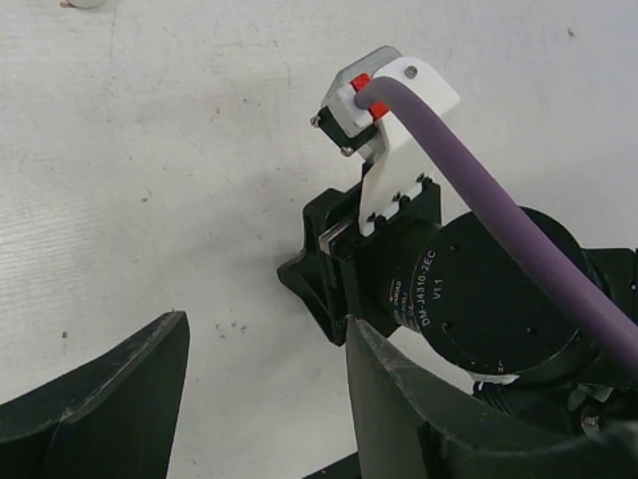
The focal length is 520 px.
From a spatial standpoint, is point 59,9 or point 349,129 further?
point 59,9

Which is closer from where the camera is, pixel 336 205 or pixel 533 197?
pixel 336 205

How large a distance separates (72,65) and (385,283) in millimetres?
237

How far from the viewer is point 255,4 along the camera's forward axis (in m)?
0.399

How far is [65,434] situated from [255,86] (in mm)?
350

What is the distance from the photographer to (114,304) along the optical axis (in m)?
0.312

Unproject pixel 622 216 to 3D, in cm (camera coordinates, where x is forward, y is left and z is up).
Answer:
(60.5, -33.9, 2.4)

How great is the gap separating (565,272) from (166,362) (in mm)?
100

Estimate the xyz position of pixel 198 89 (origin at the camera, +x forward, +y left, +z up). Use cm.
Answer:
(36.4, 8.4, 10.4)

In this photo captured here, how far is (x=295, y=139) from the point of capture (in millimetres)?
399

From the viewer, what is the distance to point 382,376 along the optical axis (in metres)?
0.099

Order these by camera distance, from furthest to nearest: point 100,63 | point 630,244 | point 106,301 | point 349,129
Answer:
point 630,244, point 100,63, point 106,301, point 349,129

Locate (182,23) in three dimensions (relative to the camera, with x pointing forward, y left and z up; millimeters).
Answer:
(366, 96, 151)

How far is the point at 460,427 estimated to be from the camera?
0.075 m

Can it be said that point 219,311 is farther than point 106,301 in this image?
Yes

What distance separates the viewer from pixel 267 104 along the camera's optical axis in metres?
0.391

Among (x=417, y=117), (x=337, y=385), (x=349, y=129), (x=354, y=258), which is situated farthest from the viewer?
(x=337, y=385)

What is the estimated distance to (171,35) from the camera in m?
0.360

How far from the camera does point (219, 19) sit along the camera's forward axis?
1.251 feet

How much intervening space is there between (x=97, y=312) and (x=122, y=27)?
188 millimetres

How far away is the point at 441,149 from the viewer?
14.8 centimetres

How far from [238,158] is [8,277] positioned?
0.168 meters

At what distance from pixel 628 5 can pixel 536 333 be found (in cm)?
67.6
